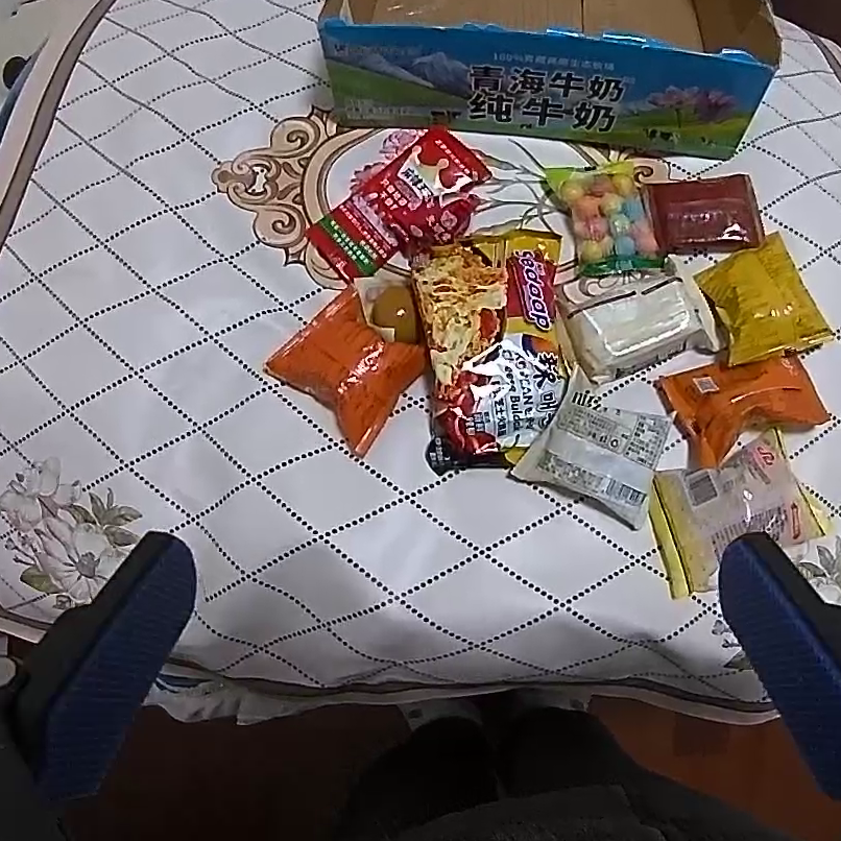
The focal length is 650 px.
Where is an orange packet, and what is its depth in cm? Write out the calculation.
Position in the image: (341, 362)
Edges: (309, 323), (394, 406)
Apparent span = √((394 − 309)² + (406 − 323)²) = 119 px
Real span ≈ 8.9 cm
Distance from the camera = focal length × real span ÷ apparent span = 650 × 8.9 ÷ 119 = 48.6 cm
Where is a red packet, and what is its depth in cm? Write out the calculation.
Position in the image: (416, 197)
Edges: (334, 268), (477, 157)
Apparent span = √((477 − 334)² + (268 − 157)²) = 181 px
Real span ≈ 14.7 cm
Distance from the camera = focal length × real span ÷ apparent span = 650 × 14.7 ÷ 181 = 52.8 cm
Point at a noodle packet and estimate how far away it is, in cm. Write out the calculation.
Position in the image: (480, 292)
Edges: (484, 236), (504, 465)
Apparent span = √((504 − 484)² + (465 − 236)²) = 230 px
Real span ≈ 17.4 cm
Distance from the camera = focal length × real span ÷ apparent span = 650 × 17.4 ÷ 230 = 49.2 cm
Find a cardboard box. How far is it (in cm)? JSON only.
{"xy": [544, 9], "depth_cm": 59.1}
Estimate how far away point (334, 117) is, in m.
0.527
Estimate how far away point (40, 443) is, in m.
0.421
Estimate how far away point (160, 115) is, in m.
0.511
